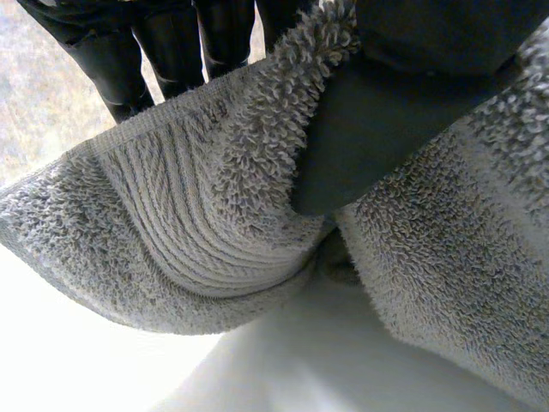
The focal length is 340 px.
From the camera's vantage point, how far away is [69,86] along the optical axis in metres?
0.63

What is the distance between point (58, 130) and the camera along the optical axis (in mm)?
647

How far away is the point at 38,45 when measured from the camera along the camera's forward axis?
1.974 ft

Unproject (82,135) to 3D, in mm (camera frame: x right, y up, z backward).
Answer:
(-381, 146, -662)

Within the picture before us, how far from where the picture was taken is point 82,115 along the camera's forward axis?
0.65m

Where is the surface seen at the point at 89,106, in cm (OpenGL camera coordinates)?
(-36.2, 20.1, -65.1)

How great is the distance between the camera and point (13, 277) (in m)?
0.50

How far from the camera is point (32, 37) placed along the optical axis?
59.6 centimetres

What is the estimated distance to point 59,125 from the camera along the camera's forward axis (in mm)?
645

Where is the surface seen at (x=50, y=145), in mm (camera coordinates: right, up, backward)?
(-438, 123, -650)

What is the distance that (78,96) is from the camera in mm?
641

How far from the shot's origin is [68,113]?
64.4 centimetres
